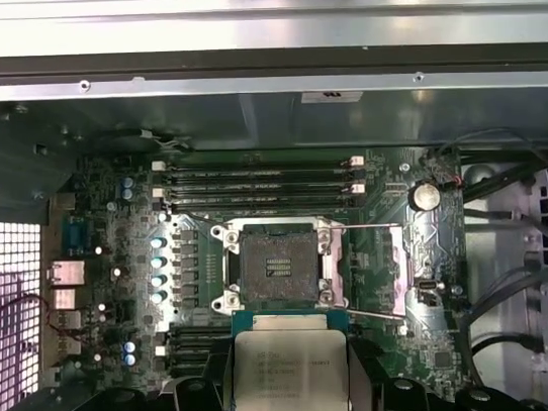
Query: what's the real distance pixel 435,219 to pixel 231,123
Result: 173mm
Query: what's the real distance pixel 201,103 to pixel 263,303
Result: 157mm
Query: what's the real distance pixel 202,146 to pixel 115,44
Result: 124mm
